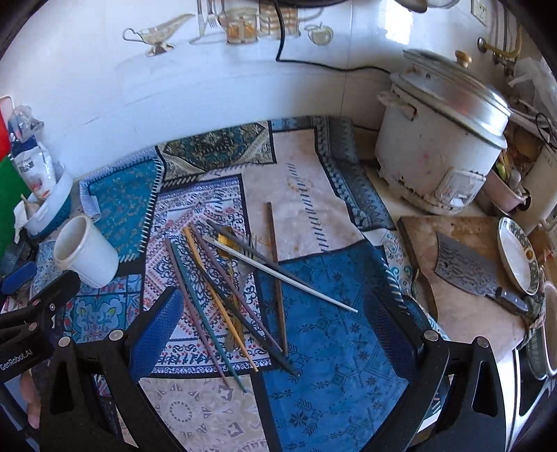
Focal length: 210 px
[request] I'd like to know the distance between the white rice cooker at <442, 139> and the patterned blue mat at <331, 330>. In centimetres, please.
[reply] 30.6 centimetres
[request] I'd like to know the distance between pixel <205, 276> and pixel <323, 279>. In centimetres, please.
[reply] 15.4 centimetres
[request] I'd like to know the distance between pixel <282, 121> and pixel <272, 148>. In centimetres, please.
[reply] 6.4 centimetres
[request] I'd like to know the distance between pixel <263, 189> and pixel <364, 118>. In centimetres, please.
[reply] 28.6 centimetres
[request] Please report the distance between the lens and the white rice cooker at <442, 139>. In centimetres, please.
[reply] 21.5 centimetres
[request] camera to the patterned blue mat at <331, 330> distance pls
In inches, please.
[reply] 9.1 inches
